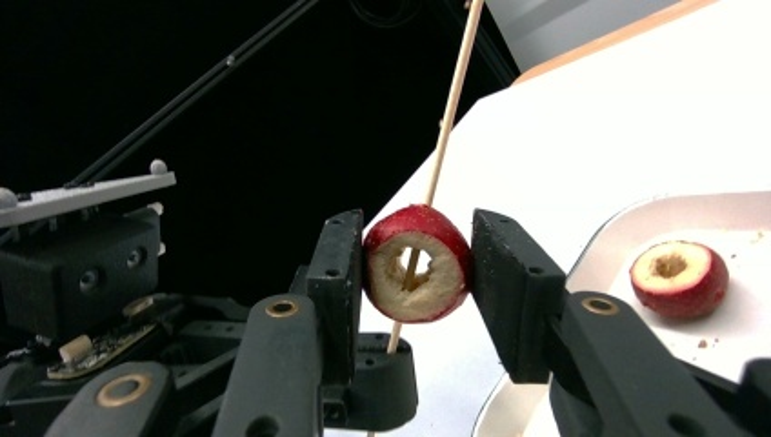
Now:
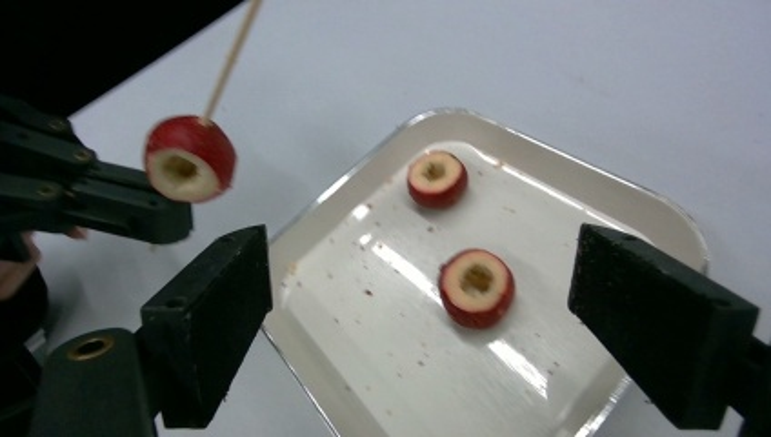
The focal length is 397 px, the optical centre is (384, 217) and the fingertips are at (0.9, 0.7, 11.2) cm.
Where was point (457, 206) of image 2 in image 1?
[725, 306]
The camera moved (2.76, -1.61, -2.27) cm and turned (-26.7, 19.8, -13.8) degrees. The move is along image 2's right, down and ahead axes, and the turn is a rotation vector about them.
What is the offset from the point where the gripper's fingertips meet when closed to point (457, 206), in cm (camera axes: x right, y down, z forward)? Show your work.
Match in image 1: (725, 306)
Lens distortion: small
Without the rotation = (725, 306) rotated by (26.7, -19.8, 13.8) degrees = (526, 168)
Parallax in x = 526 - 457 = 69 px
Pixels from centre = 526 - 384 = 142 px
Depth = (focal length × move right - pixels from centre × move ahead) / parallax = (397 × 2.76 - 142 × (-2.27)) / 69 = (1095.72 - (-322.34)) / 69 = 1418.06 / 69 = 20.6 cm
Right of the camera = (x - centre x) × depth / focal length = (457 - 384) × 20.6 / 397 = 3.8 cm
Down from the camera = (y - centre y) × depth / focal length = (206 - 217) × 20.6 / 397 = -0.6 cm
Offset = (right, down, depth) - fingertips = (3.8, -0.6, 20.6) - (0.9, 0.7, 11.2) = (2.9, -1.3, 9.4) cm
Would the fingertips close on that exact spot? no
